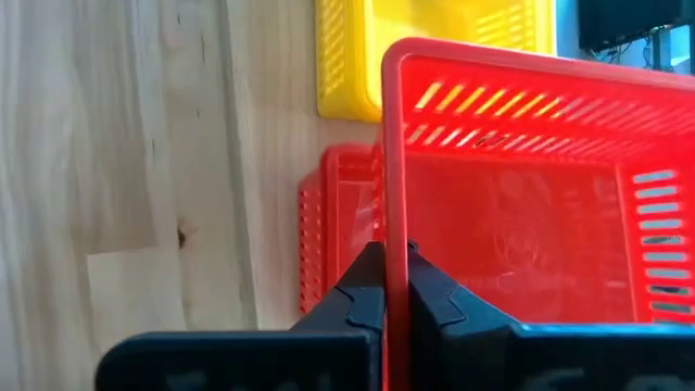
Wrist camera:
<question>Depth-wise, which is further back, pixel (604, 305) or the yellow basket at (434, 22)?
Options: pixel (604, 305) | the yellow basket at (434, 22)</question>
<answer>the yellow basket at (434, 22)</answer>
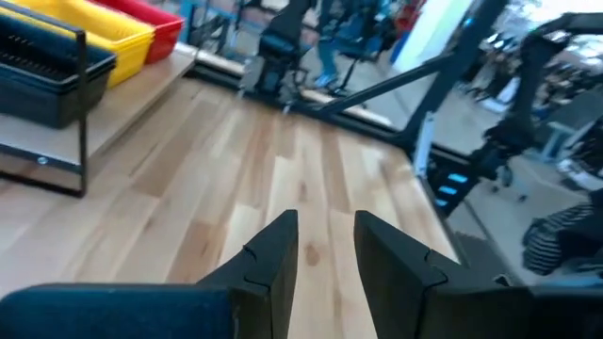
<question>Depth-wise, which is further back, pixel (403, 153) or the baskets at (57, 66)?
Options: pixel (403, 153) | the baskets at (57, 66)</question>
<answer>pixel (403, 153)</answer>
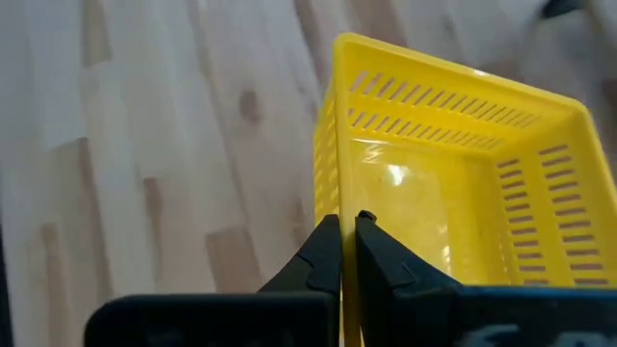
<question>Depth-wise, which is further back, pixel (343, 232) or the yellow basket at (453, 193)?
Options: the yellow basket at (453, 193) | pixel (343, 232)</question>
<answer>the yellow basket at (453, 193)</answer>
